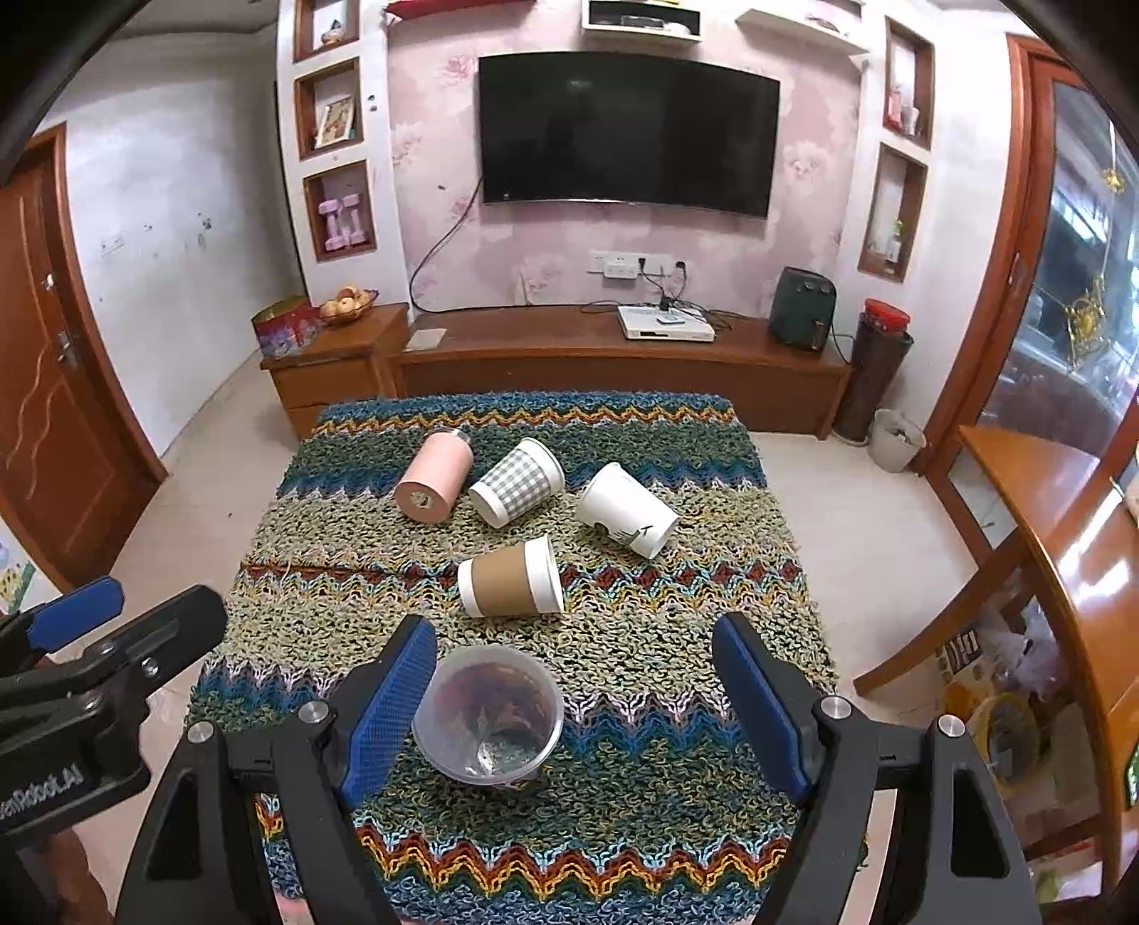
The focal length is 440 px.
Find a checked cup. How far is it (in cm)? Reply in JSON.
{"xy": [517, 482], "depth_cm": 44.5}
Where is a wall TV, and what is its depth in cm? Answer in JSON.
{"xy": [627, 135], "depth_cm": 112.9}
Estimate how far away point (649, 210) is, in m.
1.375
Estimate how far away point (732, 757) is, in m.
0.301
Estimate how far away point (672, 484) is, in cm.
51.9
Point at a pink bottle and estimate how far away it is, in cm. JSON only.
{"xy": [434, 477], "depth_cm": 44.6}
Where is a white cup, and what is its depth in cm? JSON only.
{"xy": [625, 509], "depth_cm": 41.7}
